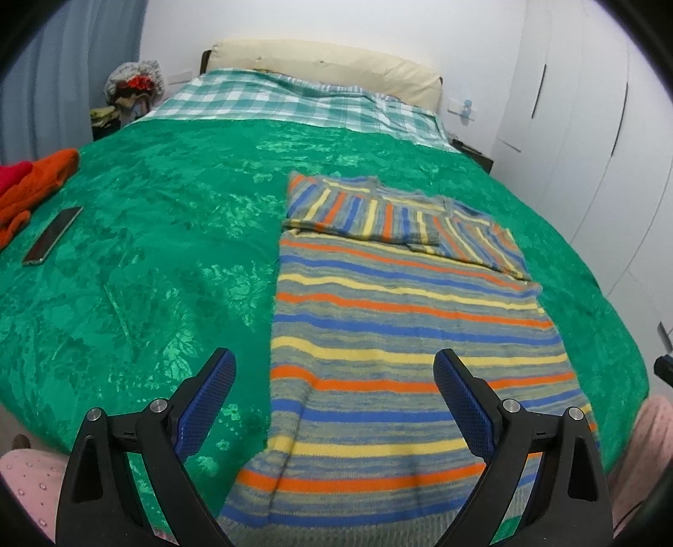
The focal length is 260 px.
Q: Quick one: depth of the bed at pixel x=168, y=253?
A: 24.9 cm
Q: What's the z-distance of the striped sweater at pixel x=404, y=320 from the camera?
A: 23.4 cm
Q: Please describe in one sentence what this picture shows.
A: The picture shows a striped knitted garment laid out on a bed with a green cover, with two dark gripper fingers in the foreground.
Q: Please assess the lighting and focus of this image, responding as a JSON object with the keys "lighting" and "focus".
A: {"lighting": "bright and fairly even", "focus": "mostly sharp"}
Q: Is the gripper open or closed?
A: The gripper is open.
